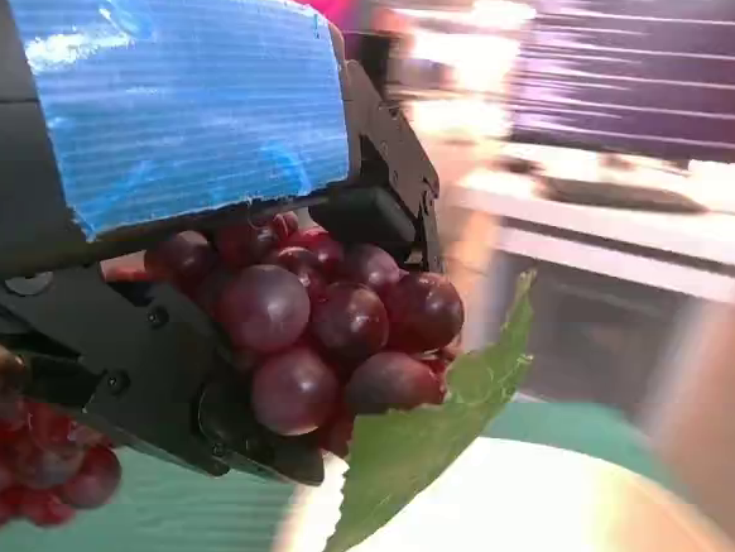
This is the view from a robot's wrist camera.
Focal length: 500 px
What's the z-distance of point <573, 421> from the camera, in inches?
18.3 in from the camera.

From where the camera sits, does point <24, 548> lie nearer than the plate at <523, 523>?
yes

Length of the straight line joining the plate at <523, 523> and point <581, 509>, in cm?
Looks like 4.0 cm.

